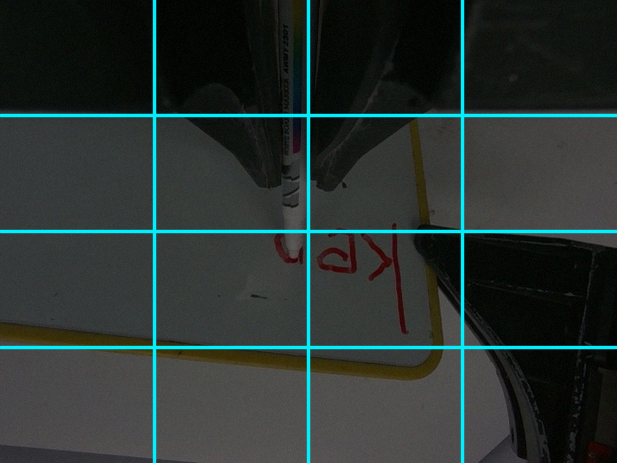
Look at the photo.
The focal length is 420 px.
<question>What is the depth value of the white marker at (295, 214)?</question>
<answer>It's roughly 6.4 inches from the lens.</answer>
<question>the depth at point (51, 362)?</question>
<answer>Approximately 16.8 inches.</answer>
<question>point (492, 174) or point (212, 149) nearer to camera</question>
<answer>Going with point (212, 149).</answer>
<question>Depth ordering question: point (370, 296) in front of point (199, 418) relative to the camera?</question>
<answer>Yes</answer>
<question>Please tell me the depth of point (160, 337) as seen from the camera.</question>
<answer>About 6.2 inches from the camera.</answer>
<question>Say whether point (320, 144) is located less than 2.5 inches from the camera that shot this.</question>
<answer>No</answer>
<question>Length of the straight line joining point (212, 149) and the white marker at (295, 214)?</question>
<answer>Around 2.7 inches, point to point.</answer>
